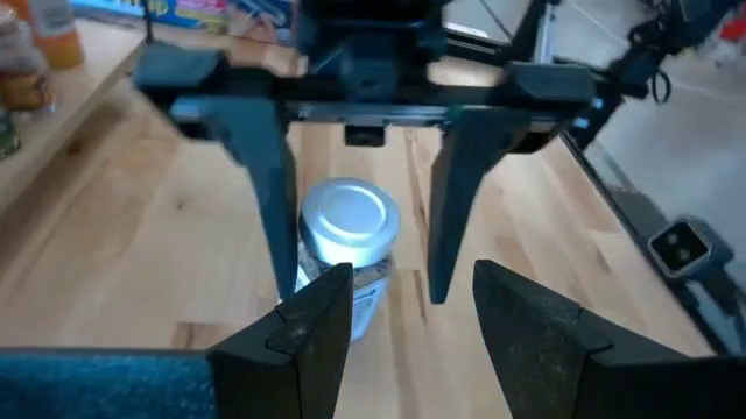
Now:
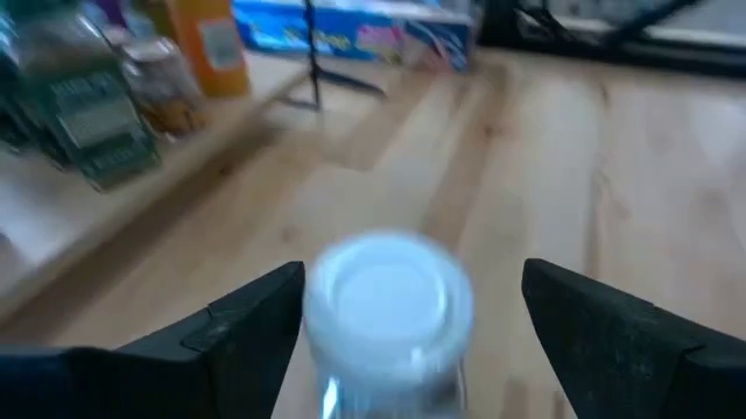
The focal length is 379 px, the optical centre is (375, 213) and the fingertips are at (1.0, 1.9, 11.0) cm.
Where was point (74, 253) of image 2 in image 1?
out of view
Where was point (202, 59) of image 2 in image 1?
[33, 25]
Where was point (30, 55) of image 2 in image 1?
out of view
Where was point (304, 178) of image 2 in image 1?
[173, 150]
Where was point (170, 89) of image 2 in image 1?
[19, 62]
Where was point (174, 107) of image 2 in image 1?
[23, 83]
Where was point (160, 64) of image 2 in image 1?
[5, 35]
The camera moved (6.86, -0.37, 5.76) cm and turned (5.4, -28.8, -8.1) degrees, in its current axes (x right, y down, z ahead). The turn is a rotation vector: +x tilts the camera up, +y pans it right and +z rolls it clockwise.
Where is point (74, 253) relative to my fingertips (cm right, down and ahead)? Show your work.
Match in image 1: out of view, so can't triangulate
Estimated depth ≈ 19.8 cm
Right of the camera ≈ -16.0 cm
Down from the camera ≈ 2.1 cm
Offset = (right, down, depth) - fingertips = (-16.0, 2.1, 19.8) - (1.0, 1.9, 11.0) = (-17.0, 0.2, 8.8) cm
Would the fingertips close on that exact spot? no
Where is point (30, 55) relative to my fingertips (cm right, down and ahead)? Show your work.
Match in image 1: out of view, so can't triangulate
Estimated depth ≈ 17.3 cm
Right of the camera ≈ -15.9 cm
Down from the camera ≈ -7.3 cm
Offset = (right, down, depth) - fingertips = (-15.9, -7.3, 17.3) - (1.0, 1.9, 11.0) = (-16.9, -9.2, 6.3) cm
Would the fingertips close on that exact spot? no
